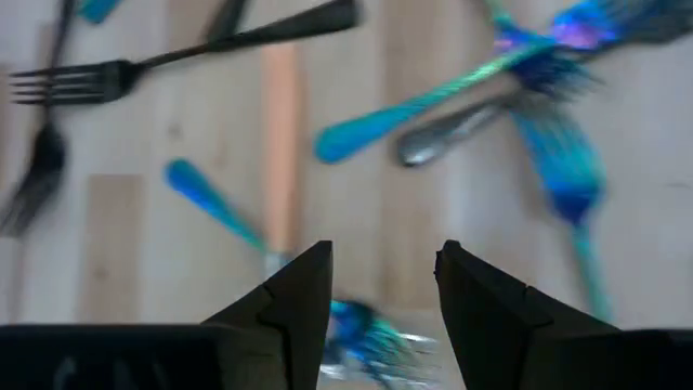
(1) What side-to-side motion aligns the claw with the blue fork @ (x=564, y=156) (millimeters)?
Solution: 103 millimeters to the right, roughly.
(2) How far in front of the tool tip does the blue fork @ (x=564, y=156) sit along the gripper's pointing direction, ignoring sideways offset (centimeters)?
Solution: Close to 8.3 centimeters.
